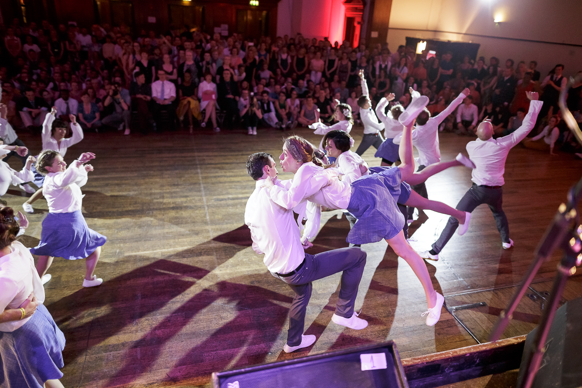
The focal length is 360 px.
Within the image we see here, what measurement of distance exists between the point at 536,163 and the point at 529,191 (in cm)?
184

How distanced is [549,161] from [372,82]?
428cm

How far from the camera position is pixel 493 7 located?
1025 centimetres

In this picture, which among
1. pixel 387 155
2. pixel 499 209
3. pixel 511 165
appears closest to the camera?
pixel 499 209

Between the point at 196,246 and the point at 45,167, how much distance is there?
141cm

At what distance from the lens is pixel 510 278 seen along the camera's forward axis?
319 centimetres

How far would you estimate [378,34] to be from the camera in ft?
37.2

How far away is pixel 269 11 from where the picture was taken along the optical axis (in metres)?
12.5

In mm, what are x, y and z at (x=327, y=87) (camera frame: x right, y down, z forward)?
(824, -2429, 8141)

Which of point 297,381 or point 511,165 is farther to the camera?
point 511,165

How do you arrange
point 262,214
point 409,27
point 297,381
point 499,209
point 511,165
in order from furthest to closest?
point 409,27 > point 511,165 > point 499,209 > point 262,214 > point 297,381

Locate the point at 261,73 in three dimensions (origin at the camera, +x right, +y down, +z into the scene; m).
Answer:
(-0.66, -2.70, 8.03)

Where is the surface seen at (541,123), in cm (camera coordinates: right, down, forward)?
(531, -150, 759)

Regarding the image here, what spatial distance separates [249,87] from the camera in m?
7.98

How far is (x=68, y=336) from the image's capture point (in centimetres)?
235

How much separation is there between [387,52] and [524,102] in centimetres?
346

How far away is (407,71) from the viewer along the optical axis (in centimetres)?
934

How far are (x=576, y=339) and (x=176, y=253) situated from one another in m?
2.90

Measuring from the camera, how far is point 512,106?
8.41 metres

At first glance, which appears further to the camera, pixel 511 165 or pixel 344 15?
pixel 344 15

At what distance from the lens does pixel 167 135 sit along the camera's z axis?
6875mm

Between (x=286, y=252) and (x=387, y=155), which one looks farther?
(x=387, y=155)

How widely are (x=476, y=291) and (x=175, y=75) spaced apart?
6669mm
